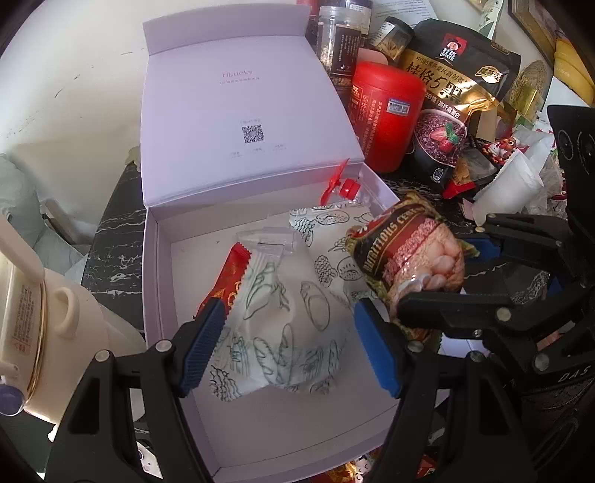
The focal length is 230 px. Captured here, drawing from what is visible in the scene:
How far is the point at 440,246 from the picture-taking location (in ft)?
0.269

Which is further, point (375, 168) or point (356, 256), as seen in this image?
point (375, 168)

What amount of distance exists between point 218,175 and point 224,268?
3.17 inches

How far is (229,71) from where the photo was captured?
0.204m

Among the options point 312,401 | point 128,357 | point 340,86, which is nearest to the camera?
point 128,357

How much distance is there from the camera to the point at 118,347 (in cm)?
9.7

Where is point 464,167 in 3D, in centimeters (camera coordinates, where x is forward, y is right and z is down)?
(27.9, 28.3, -11.5)

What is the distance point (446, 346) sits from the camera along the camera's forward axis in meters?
0.157

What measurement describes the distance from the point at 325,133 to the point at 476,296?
20.4 cm

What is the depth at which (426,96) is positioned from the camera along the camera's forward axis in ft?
0.814

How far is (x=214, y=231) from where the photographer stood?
0.228 meters

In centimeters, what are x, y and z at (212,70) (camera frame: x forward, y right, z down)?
(20.0, -9.0, -19.3)

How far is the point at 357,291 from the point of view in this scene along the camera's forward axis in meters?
0.163

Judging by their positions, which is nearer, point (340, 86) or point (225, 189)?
point (225, 189)

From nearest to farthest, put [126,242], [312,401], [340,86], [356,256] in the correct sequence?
[356,256] → [312,401] → [126,242] → [340,86]

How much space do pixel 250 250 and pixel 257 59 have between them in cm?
22.9

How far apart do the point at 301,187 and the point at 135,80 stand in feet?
1.353

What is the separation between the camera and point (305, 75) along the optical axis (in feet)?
0.734

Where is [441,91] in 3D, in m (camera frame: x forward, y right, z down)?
(0.225, 0.219, -0.213)

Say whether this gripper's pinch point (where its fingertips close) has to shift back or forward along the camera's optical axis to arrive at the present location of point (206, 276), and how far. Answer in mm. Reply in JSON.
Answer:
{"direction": "forward", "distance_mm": 68}

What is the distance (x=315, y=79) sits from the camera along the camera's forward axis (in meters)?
0.226

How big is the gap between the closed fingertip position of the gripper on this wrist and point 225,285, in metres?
0.061

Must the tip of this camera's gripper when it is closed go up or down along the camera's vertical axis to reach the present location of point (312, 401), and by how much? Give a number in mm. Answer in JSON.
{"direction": "down", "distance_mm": 88}

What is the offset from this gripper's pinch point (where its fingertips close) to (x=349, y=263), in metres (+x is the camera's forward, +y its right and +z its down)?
(0.032, 0.043, -0.016)

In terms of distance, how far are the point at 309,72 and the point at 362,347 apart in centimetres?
30.1

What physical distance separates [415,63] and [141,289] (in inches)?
19.78

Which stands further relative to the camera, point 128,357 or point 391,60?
point 391,60
